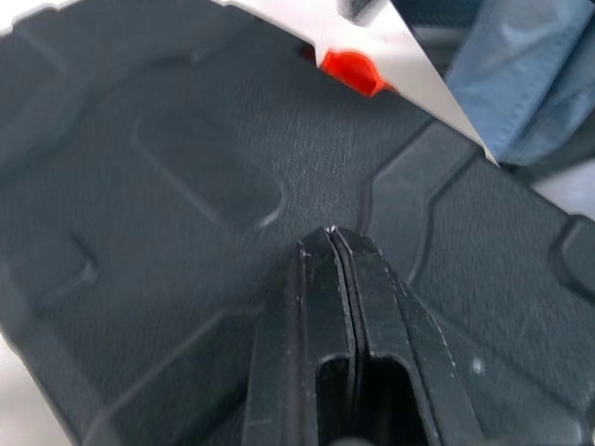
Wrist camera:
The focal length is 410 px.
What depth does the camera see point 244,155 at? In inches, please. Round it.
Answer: approximately 5 inches
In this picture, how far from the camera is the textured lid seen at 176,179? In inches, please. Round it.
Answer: approximately 5 inches
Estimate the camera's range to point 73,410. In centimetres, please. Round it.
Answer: approximately 9 centimetres
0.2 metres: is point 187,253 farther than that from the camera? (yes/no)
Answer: no
